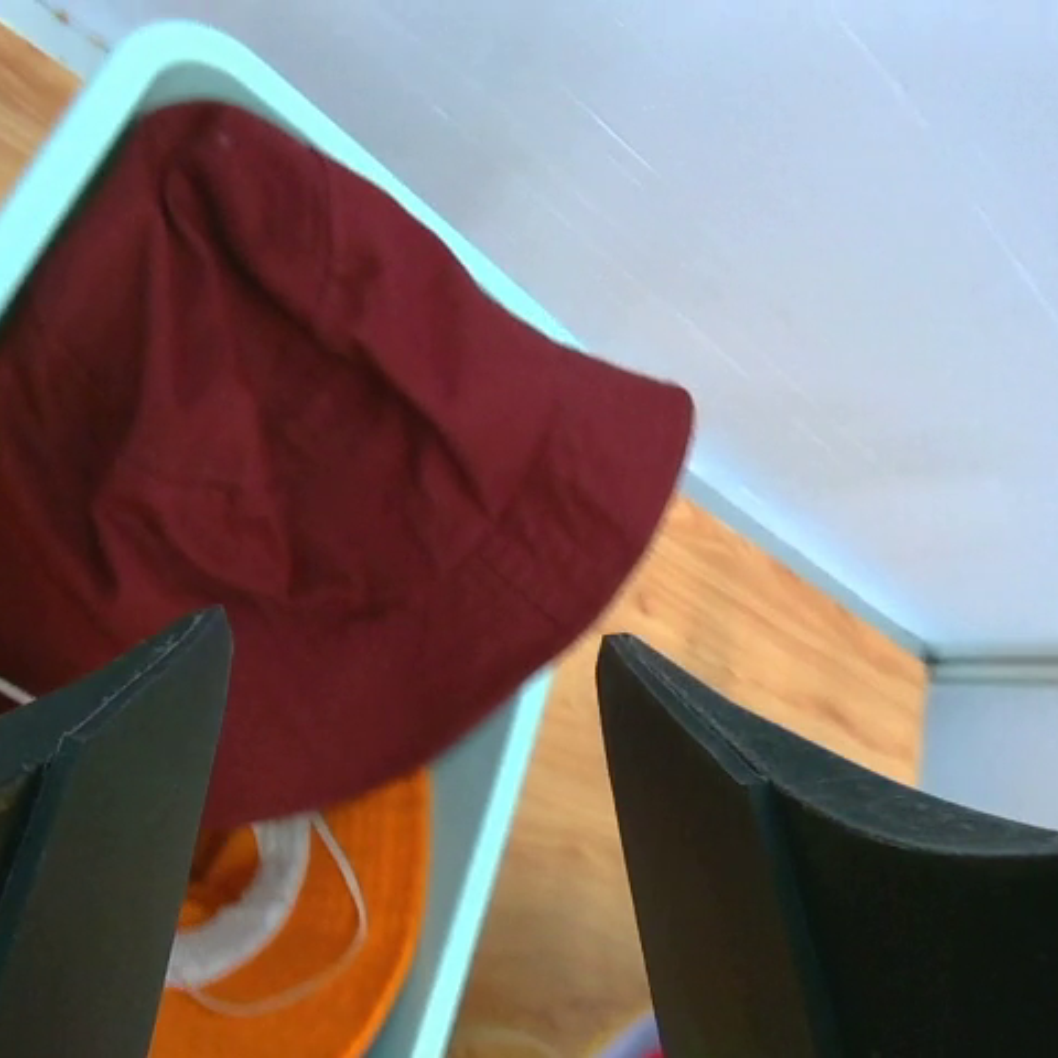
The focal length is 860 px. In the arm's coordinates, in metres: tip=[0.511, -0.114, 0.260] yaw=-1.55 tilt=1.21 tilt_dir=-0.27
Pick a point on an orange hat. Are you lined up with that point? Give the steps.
Orange hat: pixel (234, 1019)
Spot straight below the gripper: (42, 689)
Offset right in the image ≈ 0.040 m
Offset up in the image ≈ -0.099 m
Image right, in the arm's axes = (cos(yaw), sin(yaw)) = (cos(-1.55), sin(-1.55)) = (0.021, -1.000)
Image up, in the arm's axes = (-sin(yaw), cos(yaw)) = (1.000, 0.021)
Move = offset right × image right + offset up × image up = 0.040 × (0.021, -1.000) + (-0.099) × (1.000, 0.021) = (-0.098, -0.042) m
New position = tip + move = (0.511, -0.114) + (-0.098, -0.042) = (0.413, -0.156) m
Distance to move = √((-0.098)² + (-0.042)²) = 0.107 m
Lined up (within 0.02 m)? 0.107 ≥ 0.02, so no
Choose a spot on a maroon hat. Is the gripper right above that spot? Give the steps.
Maroon hat: pixel (267, 408)
Spot straight below the gripper: (42, 689)
Offset right in the image ≈ 0.027 m
Offset up in the image ≈ 0.086 m
Image right, in the arm's axes = (cos(yaw), sin(yaw)) = (cos(-1.55), sin(-1.55)) = (0.021, -1.000)
Image up, in the arm's axes = (-sin(yaw), cos(yaw)) = (1.000, 0.021)
Move = offset right × image right + offset up × image up = 0.027 × (0.021, -1.000) + 0.086 × (1.000, 0.021) = (0.087, -0.025) m
New position = tip + move = (0.511, -0.114) + (0.087, -0.025) = (0.598, -0.139) m
Distance to move = √(0.087² + (-0.025)²) = 0.091 m
Lined up (within 0.02 m)? 0.091 ≥ 0.02, so no
